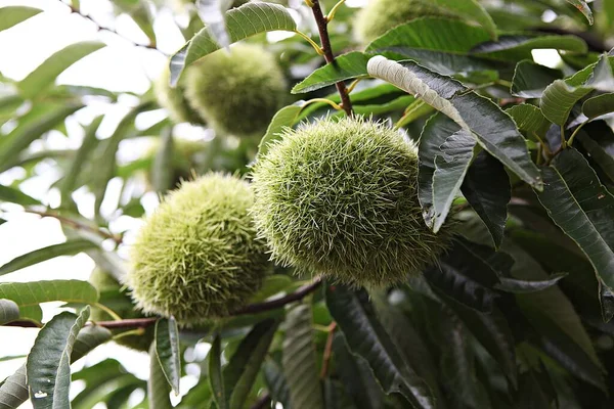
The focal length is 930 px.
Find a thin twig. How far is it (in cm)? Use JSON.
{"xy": [77, 225], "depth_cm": 56.6}
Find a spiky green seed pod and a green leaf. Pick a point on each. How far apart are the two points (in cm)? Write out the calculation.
Spiky green seed pod: pixel (344, 203), depth ≈ 36.3 cm
Green leaf: pixel (464, 111), depth ≈ 34.1 cm
Difference across the image ≈ 5.5 cm
Depth difference = 36.3 − 34.1 = 2.2 cm
Straight-line distance = √(difference across the image² + depth difference²) = √(5.5² + 2.2²) = 5.9 cm
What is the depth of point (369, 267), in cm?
37.6
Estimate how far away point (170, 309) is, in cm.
43.6
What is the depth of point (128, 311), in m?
0.508
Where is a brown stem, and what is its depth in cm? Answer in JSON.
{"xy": [151, 321], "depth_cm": 46.1}
